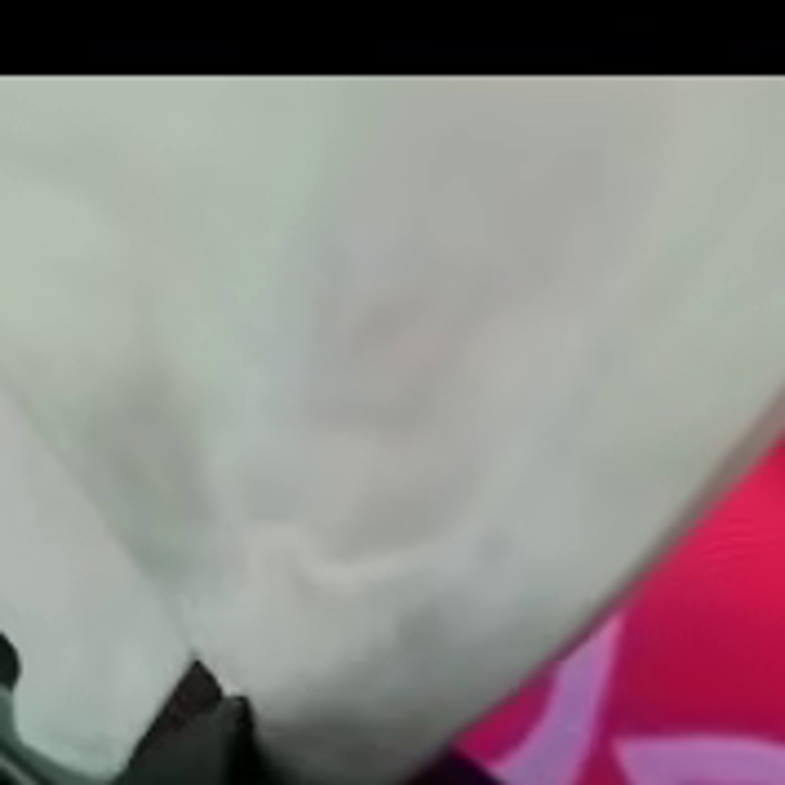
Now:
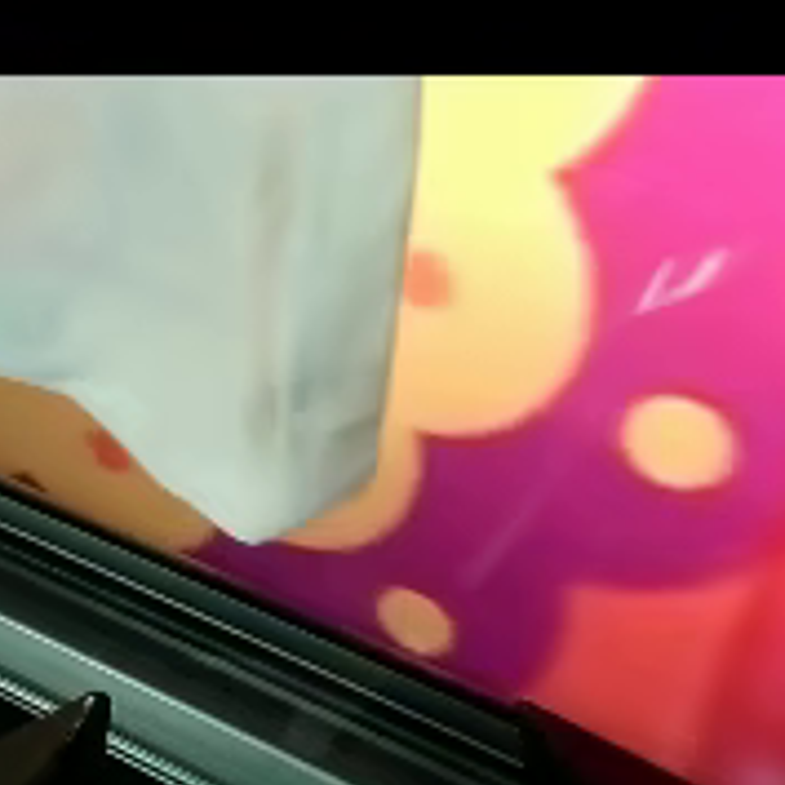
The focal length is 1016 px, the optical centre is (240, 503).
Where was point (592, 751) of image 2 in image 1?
on the gripper
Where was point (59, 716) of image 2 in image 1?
on the gripper
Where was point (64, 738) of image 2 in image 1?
on the gripper
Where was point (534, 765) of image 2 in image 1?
on the gripper
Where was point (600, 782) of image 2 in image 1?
on the gripper
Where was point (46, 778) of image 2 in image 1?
on the gripper
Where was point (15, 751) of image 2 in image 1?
on the gripper
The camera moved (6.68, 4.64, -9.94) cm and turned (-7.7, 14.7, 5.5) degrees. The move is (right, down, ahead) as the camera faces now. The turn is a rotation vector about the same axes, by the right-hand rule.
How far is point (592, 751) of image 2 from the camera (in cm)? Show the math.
In image 1: it moves with the camera, so can't triangulate
Estimated depth ≈ 16.4 cm
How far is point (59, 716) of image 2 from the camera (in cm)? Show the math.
In image 1: it moves with the camera, so can't triangulate
Estimated depth ≈ 17.9 cm
